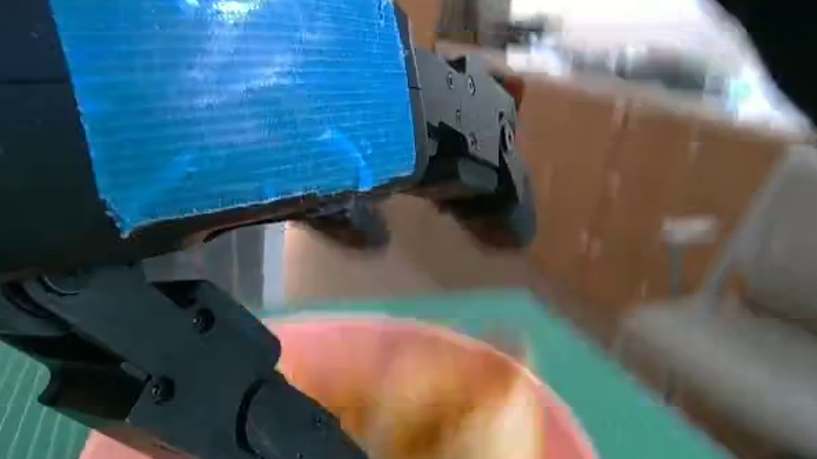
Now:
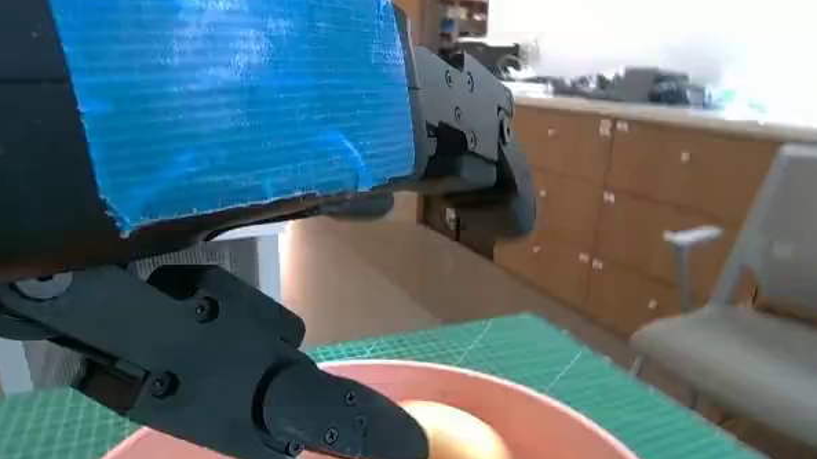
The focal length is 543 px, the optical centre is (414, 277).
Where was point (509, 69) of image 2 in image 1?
[532, 36]
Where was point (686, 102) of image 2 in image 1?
[702, 90]
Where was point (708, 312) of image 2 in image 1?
[697, 302]
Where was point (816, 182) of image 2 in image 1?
out of view
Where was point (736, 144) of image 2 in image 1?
[746, 138]
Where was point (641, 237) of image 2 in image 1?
[641, 222]
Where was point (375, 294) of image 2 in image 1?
[376, 252]
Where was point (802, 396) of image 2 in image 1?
[771, 389]
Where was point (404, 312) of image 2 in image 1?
[402, 272]
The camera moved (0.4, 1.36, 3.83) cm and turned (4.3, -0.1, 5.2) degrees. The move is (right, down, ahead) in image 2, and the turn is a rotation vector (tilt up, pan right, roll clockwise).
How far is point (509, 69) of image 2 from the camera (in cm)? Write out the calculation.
Match in image 1: (532, 36)
Lens distortion: small
Corrected for the turn = (532, 36) rotated by (-4.3, 0.1, -5.2) degrees = (510, 74)
Disparity in y = 74 - 69 = 5 px, too small to triangulate
Estimated depth: about 267.7 cm
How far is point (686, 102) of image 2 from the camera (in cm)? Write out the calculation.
Match in image 1: (702, 90)
Lens distortion: small
Corrected for the turn = (702, 90) rotated by (-4.3, 0.1, -5.2) degrees = (680, 110)
Disparity in y = 110 - 102 = 8 px, too small to triangulate
Estimated depth: about 186.8 cm
